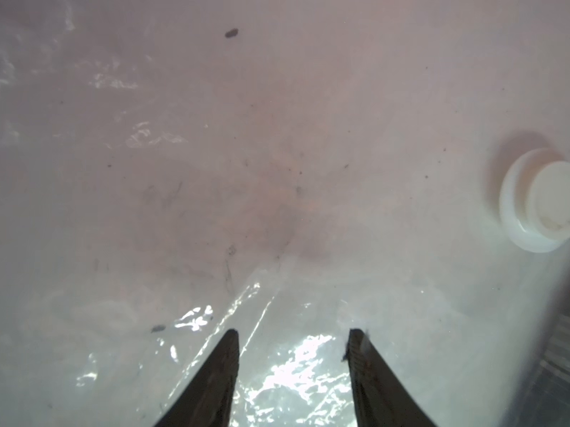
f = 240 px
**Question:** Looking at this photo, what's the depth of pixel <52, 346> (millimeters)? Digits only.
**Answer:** 113

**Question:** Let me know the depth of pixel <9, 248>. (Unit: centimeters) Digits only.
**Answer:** 10.7

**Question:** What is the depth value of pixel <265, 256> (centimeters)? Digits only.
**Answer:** 12.2

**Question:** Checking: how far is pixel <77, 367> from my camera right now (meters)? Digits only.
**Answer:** 0.115

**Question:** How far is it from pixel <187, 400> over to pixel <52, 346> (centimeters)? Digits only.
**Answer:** 9.5

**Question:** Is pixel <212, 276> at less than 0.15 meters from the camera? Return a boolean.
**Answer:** True

